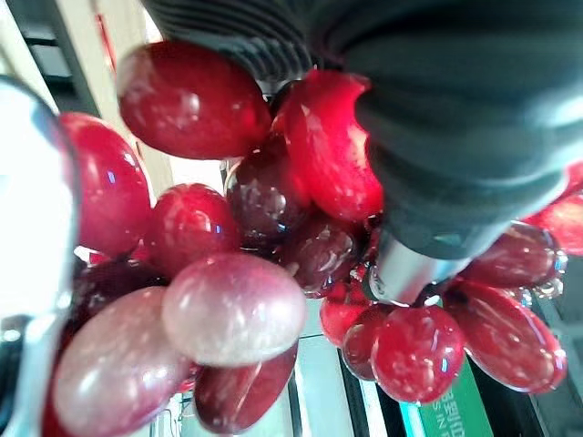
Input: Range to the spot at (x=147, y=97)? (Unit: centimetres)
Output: 7.0 cm
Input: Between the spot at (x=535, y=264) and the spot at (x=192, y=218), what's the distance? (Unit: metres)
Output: 0.100 m
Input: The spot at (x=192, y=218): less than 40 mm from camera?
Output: no
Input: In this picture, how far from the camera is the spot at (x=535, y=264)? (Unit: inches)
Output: 3.3 in
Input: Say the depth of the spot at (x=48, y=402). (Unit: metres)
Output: 0.062 m
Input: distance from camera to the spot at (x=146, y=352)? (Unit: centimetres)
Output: 7.0 cm
